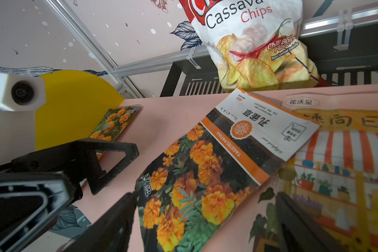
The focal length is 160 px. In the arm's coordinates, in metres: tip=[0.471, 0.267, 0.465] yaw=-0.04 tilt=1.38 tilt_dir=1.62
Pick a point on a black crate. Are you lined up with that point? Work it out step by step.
Black crate: pixel (368, 62)
Spot straight below the gripper: (225, 223)
Offset right in the picture ≈ 0.213 m
Offset up in the picture ≈ 0.171 m
Picture right, in the arm's axes = (cos(yaw), sin(yaw)) = (cos(-0.04), sin(-0.04)) = (0.999, -0.040)
Picture up, in the arm's axes = (-sin(yaw), cos(yaw)) = (0.040, 0.999)
Move = offset right × picture right + offset up × picture up = 0.213 × (0.999, -0.040) + 0.171 × (0.040, 0.999) = (0.220, 0.162) m
New position = tip + move = (0.471, 0.267) + (0.220, 0.162) = (0.691, 0.429) m
Distance to move = √(0.220² + 0.162²) = 0.273 m
Lined up (within 0.02 m)? 0.273 ≥ 0.02, so no
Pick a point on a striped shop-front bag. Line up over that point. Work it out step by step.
Striped shop-front bag: pixel (368, 165)
Spot straight below the gripper: (225, 223)
Offset right in the picture ≈ 0.100 m
Offset up in the picture ≈ 0.017 m
Picture right, in the arm's axes = (cos(yaw), sin(yaw)) = (cos(-0.04), sin(-0.04)) = (0.999, -0.040)
Picture up, in the arm's axes = (-sin(yaw), cos(yaw)) = (0.040, 0.999)
Move = offset right × picture right + offset up × picture up = 0.100 × (0.999, -0.040) + 0.017 × (0.040, 0.999) = (0.101, 0.013) m
New position = tip + move = (0.471, 0.267) + (0.101, 0.013) = (0.572, 0.280) m
Distance to move = √(0.101² + 0.013²) = 0.102 m
Already lined up (within 0.02 m)? 0.102 ≥ 0.02, so no
